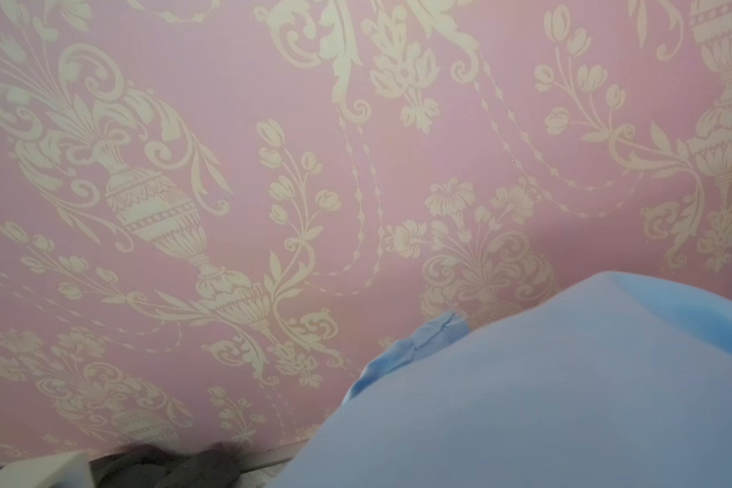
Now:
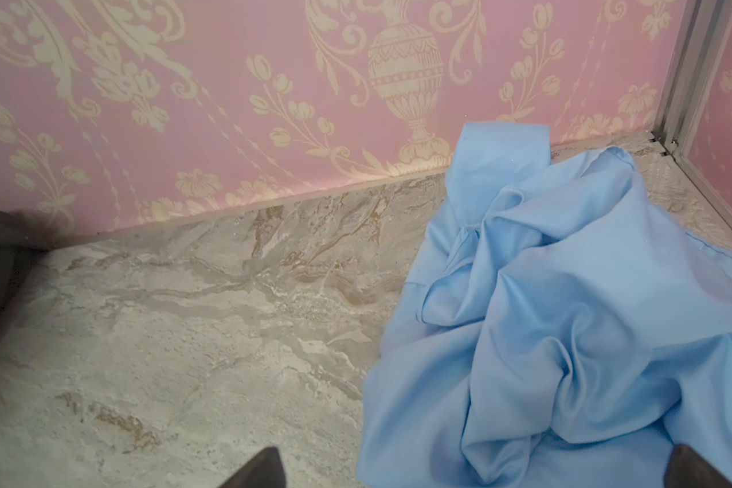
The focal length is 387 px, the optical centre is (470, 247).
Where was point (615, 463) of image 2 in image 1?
out of view
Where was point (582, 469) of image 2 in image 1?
out of view
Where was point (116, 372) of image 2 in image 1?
out of view
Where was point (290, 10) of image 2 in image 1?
[408, 309]
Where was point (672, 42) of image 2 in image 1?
out of view
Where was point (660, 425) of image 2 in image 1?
out of view
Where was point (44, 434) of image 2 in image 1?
out of view
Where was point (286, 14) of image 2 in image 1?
[406, 311]
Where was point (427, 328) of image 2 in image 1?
out of view
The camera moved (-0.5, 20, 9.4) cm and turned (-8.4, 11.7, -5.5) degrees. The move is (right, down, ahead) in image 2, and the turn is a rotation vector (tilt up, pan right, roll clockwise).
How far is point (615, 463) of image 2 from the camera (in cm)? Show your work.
Same point in image 1: out of view, so can't triangulate
Estimated depth ≈ 21.2 cm
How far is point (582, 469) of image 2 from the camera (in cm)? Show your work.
Same point in image 1: out of view, so can't triangulate
Estimated depth ≈ 21.4 cm
